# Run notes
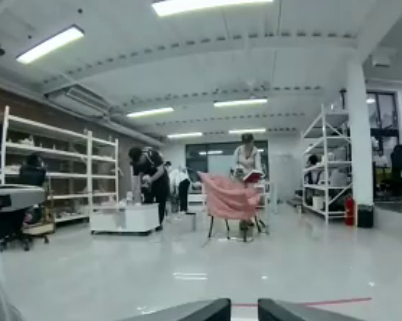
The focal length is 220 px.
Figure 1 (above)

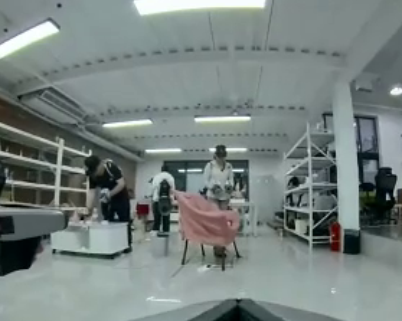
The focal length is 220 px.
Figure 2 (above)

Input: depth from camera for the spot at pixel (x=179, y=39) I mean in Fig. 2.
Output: About 9.7 feet.
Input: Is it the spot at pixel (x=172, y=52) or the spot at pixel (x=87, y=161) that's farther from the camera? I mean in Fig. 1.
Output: The spot at pixel (x=87, y=161).
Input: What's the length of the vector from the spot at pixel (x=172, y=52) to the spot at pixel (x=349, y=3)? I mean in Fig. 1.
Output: About 8.6 feet.
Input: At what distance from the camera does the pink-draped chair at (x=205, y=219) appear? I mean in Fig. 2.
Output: About 7.5 feet.
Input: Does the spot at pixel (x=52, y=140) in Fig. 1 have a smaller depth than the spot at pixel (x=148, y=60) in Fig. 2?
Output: No.
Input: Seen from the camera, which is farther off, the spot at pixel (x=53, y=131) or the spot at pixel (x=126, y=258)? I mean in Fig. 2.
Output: The spot at pixel (x=53, y=131).
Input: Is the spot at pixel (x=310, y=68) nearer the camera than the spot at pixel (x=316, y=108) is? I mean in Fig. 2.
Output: Yes.
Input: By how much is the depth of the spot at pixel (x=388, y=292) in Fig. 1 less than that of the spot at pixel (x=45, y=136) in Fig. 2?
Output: 12.0 feet.
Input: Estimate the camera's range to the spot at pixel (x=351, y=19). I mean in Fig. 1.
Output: About 7.7 feet.
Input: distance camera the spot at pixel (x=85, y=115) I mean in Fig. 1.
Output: About 17.3 feet.
